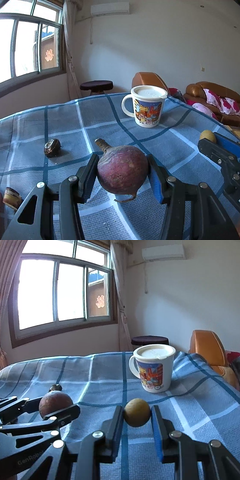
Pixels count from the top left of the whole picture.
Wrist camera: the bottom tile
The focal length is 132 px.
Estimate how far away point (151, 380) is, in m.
0.298
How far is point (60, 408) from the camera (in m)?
0.135
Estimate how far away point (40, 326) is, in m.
1.109
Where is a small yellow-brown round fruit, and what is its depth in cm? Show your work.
Location: (137, 412)
Edge pixels: (130, 400), (143, 425)
Apparent size = √((143 − 130)² + (425 − 400)²) = 28 px
True size ≈ 2.6 cm
Depth = focal length × true size ÷ apparent size = 132 × 2.6 ÷ 28 = 12.3 cm
